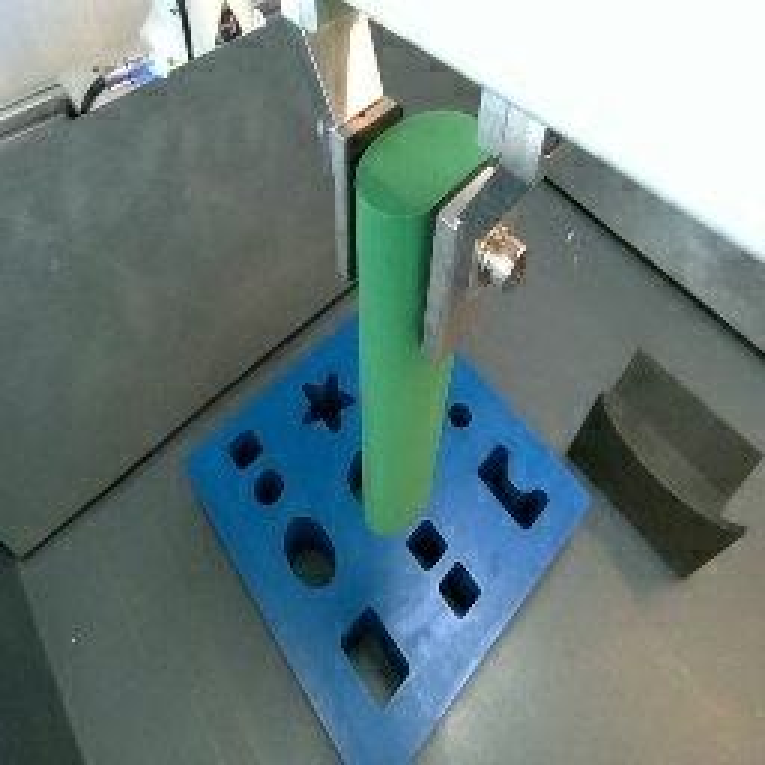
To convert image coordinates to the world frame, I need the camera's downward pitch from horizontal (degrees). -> 55
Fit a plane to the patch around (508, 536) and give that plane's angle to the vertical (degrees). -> 90
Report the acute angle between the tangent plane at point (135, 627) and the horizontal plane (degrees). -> 0
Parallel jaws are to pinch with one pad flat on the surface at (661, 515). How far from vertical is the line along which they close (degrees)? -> 89
